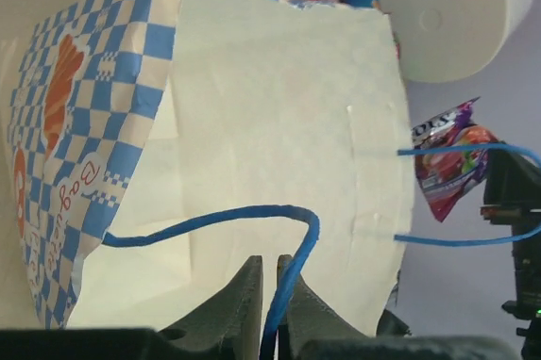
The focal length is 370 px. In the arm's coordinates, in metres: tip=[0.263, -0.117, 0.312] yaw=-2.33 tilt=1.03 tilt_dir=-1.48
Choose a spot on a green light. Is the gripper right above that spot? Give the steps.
Green light: pixel (538, 312)
Where the gripper would land: (47, 197)
Gap right in the image ~ 0.361 m
Gap up in the image ~ -0.128 m
Image right, in the arm's axes = (cos(yaw), sin(yaw)) = (cos(-2.33), sin(-2.33)) = (-0.688, -0.725)
Image up, in the arm's axes = (-sin(yaw), cos(yaw)) = (0.725, -0.688)
Move = gap right * image right + gap up * image up = 0.361 * (-0.688, -0.725) + (-0.128) * (0.725, -0.688) = (-0.341, -0.174) m
New position = tip + move = (0.263, -0.117) + (-0.341, -0.174) = (-0.078, -0.291) m
Length of the move = sqrt((-0.341)**2 + (-0.174)**2) = 0.383 m
Lined up (within 0.02 m)? 0.383 >= 0.02, so no
